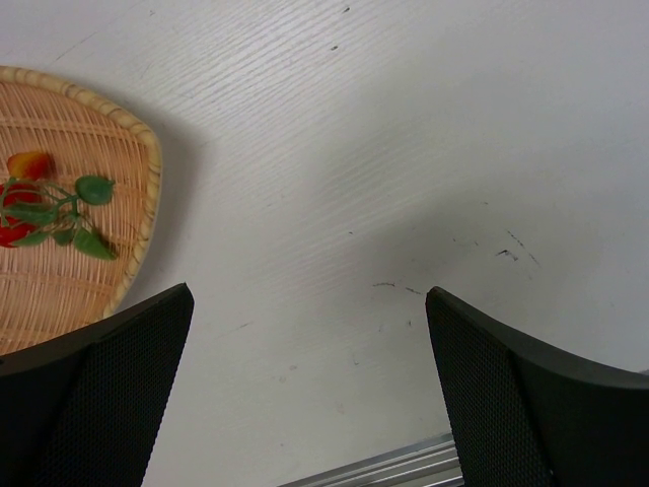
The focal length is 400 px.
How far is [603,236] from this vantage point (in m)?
0.26

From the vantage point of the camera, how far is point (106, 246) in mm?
286

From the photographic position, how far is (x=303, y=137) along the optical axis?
263mm

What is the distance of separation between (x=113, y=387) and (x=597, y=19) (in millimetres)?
293

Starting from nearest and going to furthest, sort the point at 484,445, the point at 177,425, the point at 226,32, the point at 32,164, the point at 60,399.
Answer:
the point at 60,399
the point at 484,445
the point at 226,32
the point at 32,164
the point at 177,425

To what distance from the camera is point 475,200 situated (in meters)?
0.26

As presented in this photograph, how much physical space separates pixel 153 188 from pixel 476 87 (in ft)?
0.68

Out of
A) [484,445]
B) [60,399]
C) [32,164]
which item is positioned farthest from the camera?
[32,164]

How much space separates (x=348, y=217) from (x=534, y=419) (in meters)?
0.21

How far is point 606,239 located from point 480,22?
6.36 inches

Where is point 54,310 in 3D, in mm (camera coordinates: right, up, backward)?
(-206, -47, -299)

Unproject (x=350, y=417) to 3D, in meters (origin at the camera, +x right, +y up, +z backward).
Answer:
(0.021, -0.139, -0.328)

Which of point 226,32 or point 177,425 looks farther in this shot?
point 177,425

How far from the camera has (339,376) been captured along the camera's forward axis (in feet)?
1.04

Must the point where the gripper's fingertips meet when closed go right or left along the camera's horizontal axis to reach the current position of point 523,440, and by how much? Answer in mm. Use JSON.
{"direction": "right", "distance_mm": 46}

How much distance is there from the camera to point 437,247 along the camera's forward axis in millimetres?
275

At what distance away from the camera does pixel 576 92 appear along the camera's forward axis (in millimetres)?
236

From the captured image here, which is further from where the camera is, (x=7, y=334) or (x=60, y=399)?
(x=7, y=334)

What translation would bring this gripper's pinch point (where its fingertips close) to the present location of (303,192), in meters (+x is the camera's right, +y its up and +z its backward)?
(-0.008, 0.056, -0.124)

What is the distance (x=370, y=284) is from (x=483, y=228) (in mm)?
86

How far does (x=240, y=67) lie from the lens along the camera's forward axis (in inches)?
9.98

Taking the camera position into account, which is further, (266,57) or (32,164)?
(32,164)

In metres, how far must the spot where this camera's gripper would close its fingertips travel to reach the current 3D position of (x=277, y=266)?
0.15

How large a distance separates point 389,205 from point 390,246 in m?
0.03

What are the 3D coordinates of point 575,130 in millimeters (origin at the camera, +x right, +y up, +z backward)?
(154, 73, -242)

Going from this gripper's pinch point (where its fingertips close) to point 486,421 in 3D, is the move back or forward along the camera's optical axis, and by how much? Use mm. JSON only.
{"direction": "back", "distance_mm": 54}

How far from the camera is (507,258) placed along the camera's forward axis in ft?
0.89
